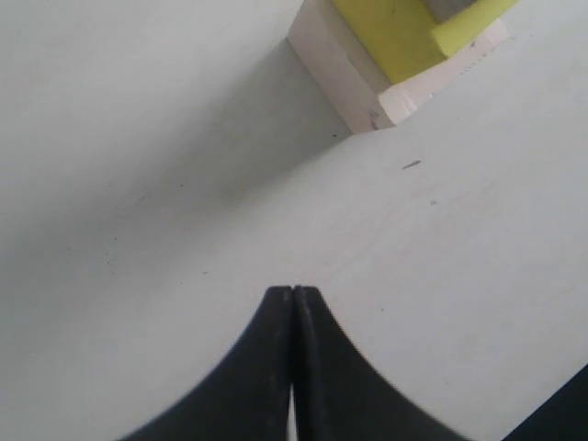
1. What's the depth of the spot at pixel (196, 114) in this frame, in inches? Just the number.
11.7
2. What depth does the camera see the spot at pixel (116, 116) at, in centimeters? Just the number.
29.0
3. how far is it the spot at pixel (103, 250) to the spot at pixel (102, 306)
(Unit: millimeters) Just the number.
37
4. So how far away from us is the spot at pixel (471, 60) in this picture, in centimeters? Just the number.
23.9
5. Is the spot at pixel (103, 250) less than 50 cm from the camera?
yes
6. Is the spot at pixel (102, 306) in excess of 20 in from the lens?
no
